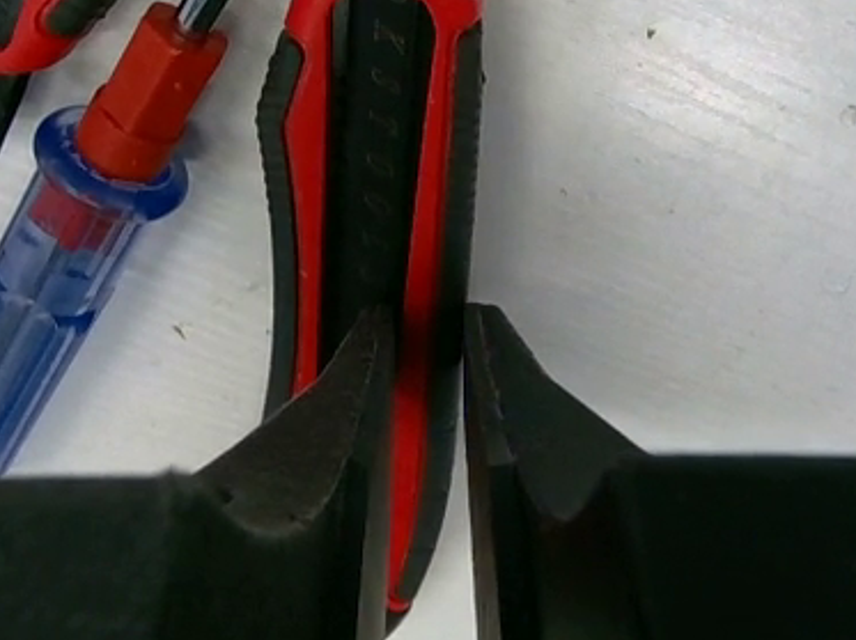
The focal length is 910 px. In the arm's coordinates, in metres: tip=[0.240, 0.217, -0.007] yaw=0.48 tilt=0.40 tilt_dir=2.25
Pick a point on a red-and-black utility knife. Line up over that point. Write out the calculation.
Red-and-black utility knife: pixel (372, 161)
Going straight down, the gripper lands at: (425, 329)
Gap right in the image ~ -0.008 m
Gap up in the image ~ 0.031 m
Image right, in the arm's axes = (cos(yaw), sin(yaw)) = (cos(0.48), sin(0.48)) = (0.887, 0.462)
Image up, in the arm's axes = (-sin(yaw), cos(yaw)) = (-0.462, 0.887)
Move = gap right * image right + gap up * image up = -0.008 * (0.887, 0.462) + 0.031 * (-0.462, 0.887) = (-0.021, 0.024) m
Target = tip + move = (0.240, 0.217) + (-0.021, 0.024) = (0.219, 0.241) m
Distance to move = sqrt((-0.021)**2 + 0.024**2) = 0.032 m
Lined up before moving (within 0.02 m)? 0.032 >= 0.02, so no
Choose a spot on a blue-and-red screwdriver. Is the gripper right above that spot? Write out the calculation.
Blue-and-red screwdriver: pixel (37, 274)
Going straight down, the gripper lands at: (425, 329)
Gap right in the image ~ -0.061 m
Gap up in the image ~ 0.013 m
Image right, in the arm's axes = (cos(yaw), sin(yaw)) = (cos(0.48), sin(0.48)) = (0.887, 0.462)
Image up, in the arm's axes = (-sin(yaw), cos(yaw)) = (-0.462, 0.887)
Move = gap right * image right + gap up * image up = -0.061 * (0.887, 0.462) + 0.013 * (-0.462, 0.887) = (-0.060, -0.017) m
Target = tip + move = (0.240, 0.217) + (-0.060, -0.017) = (0.180, 0.200) m
Distance to move = sqrt((-0.060)**2 + (-0.017)**2) = 0.062 m
Lined up (within 0.02 m)? 0.062 >= 0.02, so no
